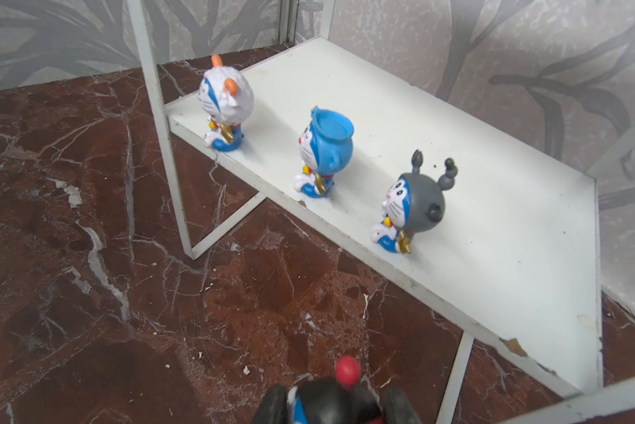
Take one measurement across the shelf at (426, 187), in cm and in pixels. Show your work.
Real size ≈ 29.2 cm
Edge pixels: (247, 68), (599, 303)
Size in the image = √((599 - 247)² + (303 - 68)²) = 423 px
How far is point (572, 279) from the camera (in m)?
0.193
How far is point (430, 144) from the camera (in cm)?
25.2
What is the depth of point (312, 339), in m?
0.305
